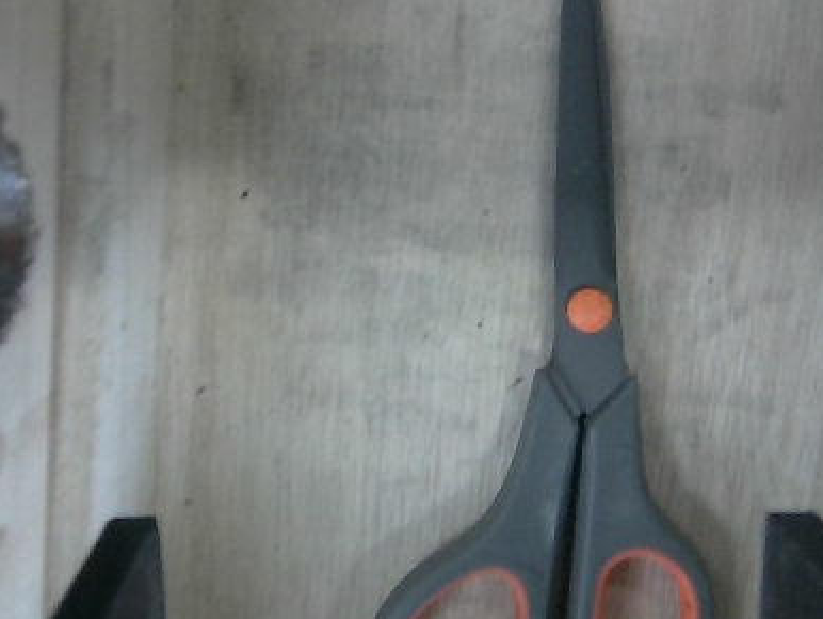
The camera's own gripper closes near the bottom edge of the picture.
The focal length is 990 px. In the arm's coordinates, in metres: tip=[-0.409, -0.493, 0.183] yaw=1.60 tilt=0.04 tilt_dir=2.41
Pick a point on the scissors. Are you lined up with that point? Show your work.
Scissors: at (574, 515)
Going straight down, the gripper lands at: (425, 480)
Error right in the picture ≈ 0.032 m
Error up in the picture ≈ -0.005 m
Picture right, in the arm's axes = (cos(yaw), sin(yaw)) = (cos(1.60), sin(1.60)) = (-0.029, 1.000)
Picture up, in the arm's axes = (-sin(yaw), cos(yaw)) = (-1.000, -0.029)
Move = error right · picture right + error up · picture up = 0.032 · (-0.029, 1.000) + (-0.005) · (-1.000, -0.029) = (0.004, 0.032) m
Target = tip + move = (-0.409, -0.493) + (0.004, 0.032) = (-0.405, -0.461) m
Distance to move = √(0.004² + 0.032²) = 0.032 m
Lined up (within 0.02 m)? 0.032 ≥ 0.02, so no
